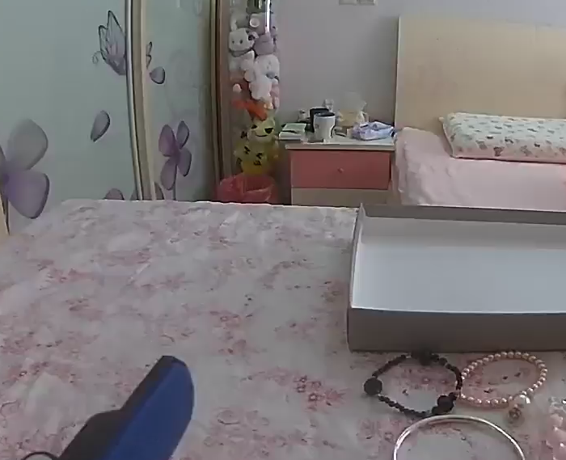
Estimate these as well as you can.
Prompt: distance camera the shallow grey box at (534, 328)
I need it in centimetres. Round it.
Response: About 30cm.

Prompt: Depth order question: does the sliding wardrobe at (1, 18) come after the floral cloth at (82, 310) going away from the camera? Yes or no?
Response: Yes.

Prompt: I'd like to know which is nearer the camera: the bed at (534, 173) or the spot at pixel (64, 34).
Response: The spot at pixel (64, 34).

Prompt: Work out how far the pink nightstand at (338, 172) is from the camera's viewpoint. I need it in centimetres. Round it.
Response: About 213cm.

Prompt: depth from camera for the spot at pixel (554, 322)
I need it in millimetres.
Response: About 299mm.

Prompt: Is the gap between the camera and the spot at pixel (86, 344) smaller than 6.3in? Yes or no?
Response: No.

